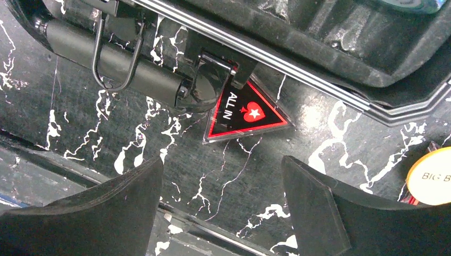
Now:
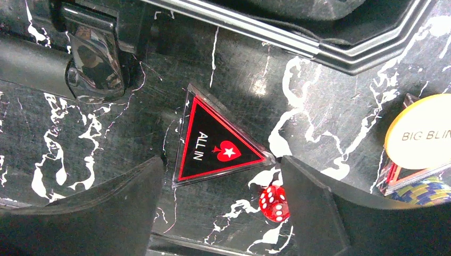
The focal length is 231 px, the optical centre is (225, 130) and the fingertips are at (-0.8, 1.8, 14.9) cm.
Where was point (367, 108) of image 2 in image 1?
[396, 147]
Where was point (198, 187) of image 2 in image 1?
[243, 187]
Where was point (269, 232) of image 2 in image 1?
[292, 236]
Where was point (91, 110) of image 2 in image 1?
[177, 114]
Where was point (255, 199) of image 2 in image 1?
[287, 206]
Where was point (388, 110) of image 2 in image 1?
[413, 152]
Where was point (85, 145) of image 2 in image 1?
[164, 139]
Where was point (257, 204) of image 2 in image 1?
[288, 210]
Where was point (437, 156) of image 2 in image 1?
out of view
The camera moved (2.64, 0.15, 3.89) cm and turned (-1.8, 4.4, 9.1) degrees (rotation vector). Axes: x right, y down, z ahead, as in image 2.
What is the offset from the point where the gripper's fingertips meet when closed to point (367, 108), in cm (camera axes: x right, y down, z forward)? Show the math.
Match in image 1: (396, 147)
Lens distortion: small
Without the rotation = (396, 147) rotated by (1.8, -4.4, -9.1) degrees = (370, 115)
Disparity in y = 115 - 108 = 7 px, too small to triangulate
Depth by eye: about 13.7 cm
Right of the camera = (x - centre x) * depth / focal length = (367 - 225) * 13.7 / 231 = 8.4 cm
Down from the camera = (y - centre y) * depth / focal length = (108 - 130) * 13.7 / 231 = -1.3 cm
From the fingertips = (right, down, depth) - fingertips = (8.4, -1.3, 13.7) - (-0.8, 1.8, 14.9) = (9.2, -3.1, -1.2) cm
Between the fingers? no
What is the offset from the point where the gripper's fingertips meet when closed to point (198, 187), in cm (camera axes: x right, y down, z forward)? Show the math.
Match in image 1: (243, 187)
Lens distortion: small
Without the rotation = (243, 187) rotated by (1.8, -4.4, -9.1) degrees = (233, 177)
Disparity in x = 233 - 198 = 35 px
Pixels from centre = 233 - 225 = 8 px
Depth = (focal length * move right - pixels from centre * move ahead) / disparity = (231 * 2.64 - 8 * 3.89) / 35 = (609.84 - 31.12) / 35 = 578.72 / 35 = 16.5 cm
Right of the camera = (x - centre x) * depth / focal length = (198 - 225) * 16.5 / 231 = -1.9 cm
Down from the camera = (y - centre y) * depth / focal length = (187 - 130) * 16.5 / 231 = 4.1 cm
From the fingertips = (right, down, depth) - fingertips = (-1.9, 4.1, 16.5) - (-0.8, 1.8, 14.9) = (-1.1, 2.3, 1.6) cm
Between the fingers? no
